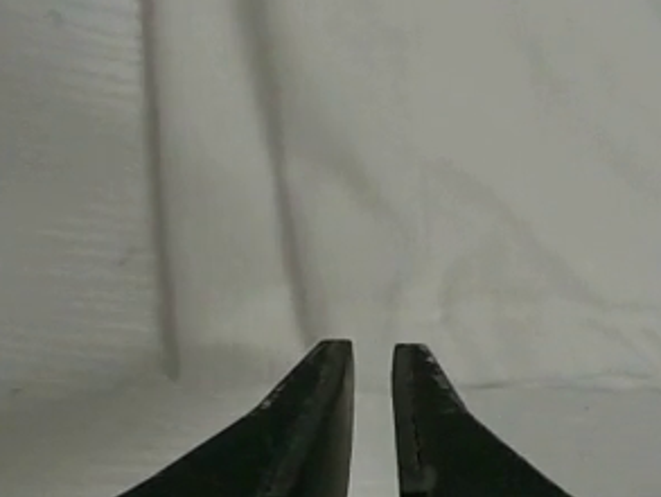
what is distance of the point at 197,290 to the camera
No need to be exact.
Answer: ~18 cm
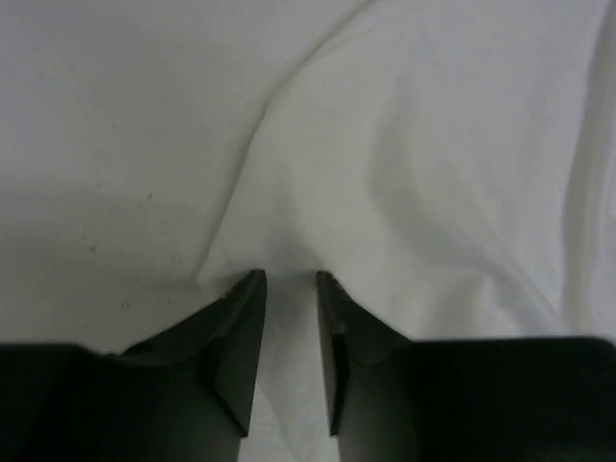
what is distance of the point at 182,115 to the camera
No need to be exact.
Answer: ~14 cm
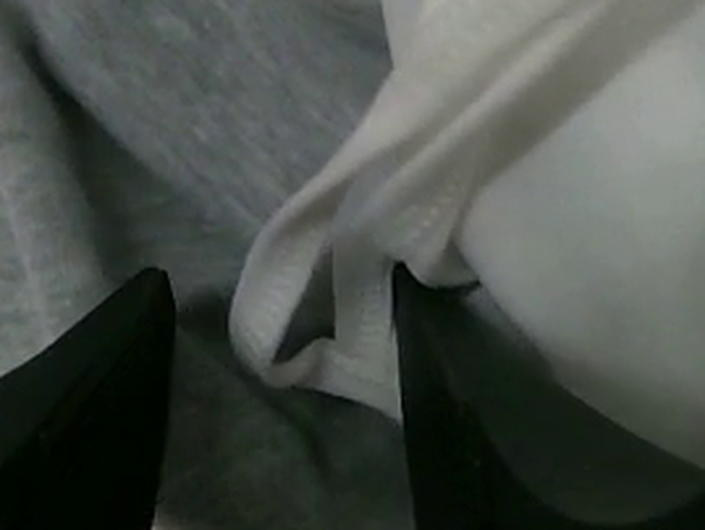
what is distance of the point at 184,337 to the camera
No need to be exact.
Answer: ~14 cm
